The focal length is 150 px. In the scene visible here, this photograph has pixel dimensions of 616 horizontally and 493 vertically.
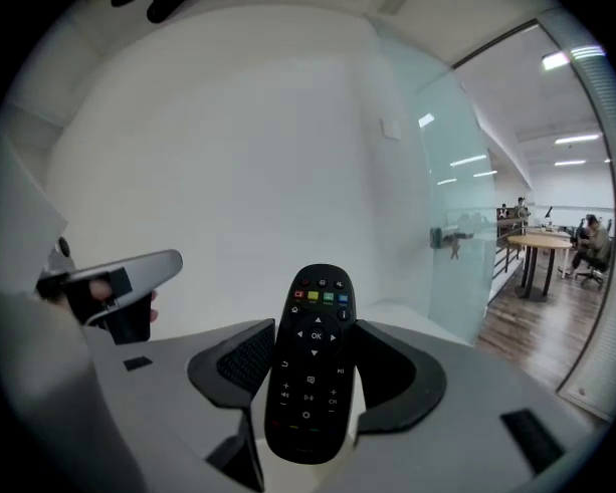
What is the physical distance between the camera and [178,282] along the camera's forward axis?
0.41 meters

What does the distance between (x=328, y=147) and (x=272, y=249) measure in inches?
15.05

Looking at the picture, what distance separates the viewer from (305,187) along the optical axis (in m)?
0.46

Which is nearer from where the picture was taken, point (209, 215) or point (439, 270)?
point (209, 215)

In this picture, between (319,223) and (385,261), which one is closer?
(319,223)

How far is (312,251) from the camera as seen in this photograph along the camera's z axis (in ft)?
1.59

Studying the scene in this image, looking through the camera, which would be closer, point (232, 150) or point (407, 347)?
point (407, 347)

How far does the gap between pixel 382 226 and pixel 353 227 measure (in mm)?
122

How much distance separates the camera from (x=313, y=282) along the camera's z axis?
4.50 inches

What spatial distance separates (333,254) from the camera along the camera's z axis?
0.50m

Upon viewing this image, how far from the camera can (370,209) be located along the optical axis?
1.656ft

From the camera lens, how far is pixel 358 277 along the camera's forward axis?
1.728ft

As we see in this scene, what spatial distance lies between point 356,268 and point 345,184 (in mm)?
295

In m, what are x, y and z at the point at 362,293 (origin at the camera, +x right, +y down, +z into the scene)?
(0.204, 0.179, 0.538)

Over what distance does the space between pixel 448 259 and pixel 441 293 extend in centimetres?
15.1

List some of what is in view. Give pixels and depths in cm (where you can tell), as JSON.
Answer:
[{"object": "glass partition", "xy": [463, 194]}, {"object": "black remote control", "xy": [311, 366], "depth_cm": 8.6}]

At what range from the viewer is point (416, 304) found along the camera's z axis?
0.57 metres

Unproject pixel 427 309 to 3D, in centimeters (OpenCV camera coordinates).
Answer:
(52.5, 28.0, 53.0)
